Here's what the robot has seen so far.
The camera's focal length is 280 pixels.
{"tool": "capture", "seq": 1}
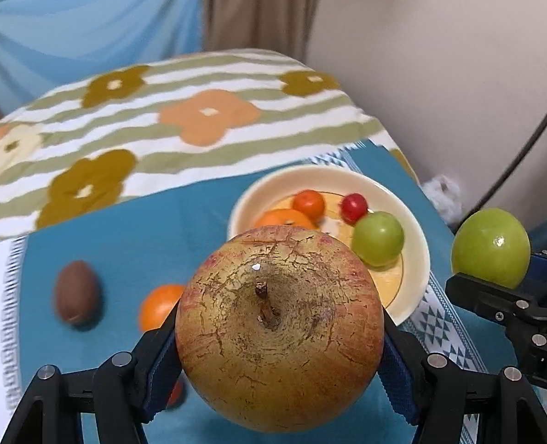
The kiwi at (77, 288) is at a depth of 20.2 centimeters.
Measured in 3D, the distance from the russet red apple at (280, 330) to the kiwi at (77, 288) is 22.2 centimeters.
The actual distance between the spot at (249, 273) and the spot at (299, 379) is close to 3.2 centimeters.
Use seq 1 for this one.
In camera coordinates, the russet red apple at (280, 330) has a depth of 6.9 centimeters.
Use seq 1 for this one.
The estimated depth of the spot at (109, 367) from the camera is 6.2 centimeters.
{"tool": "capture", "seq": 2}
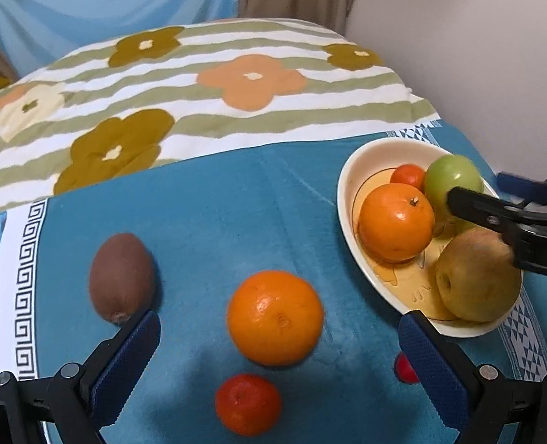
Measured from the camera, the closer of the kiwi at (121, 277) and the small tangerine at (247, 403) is the small tangerine.
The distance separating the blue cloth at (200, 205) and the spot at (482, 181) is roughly 24.3 centimeters.
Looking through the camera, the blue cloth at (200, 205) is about 23.3 centimeters away.
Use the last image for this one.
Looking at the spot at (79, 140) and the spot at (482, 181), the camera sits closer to the spot at (482, 181).
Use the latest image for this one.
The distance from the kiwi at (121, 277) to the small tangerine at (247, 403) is 10.7 centimeters.
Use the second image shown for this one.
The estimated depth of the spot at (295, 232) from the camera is 22.6 centimeters.
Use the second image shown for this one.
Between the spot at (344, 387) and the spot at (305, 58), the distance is 86.8 centimeters.
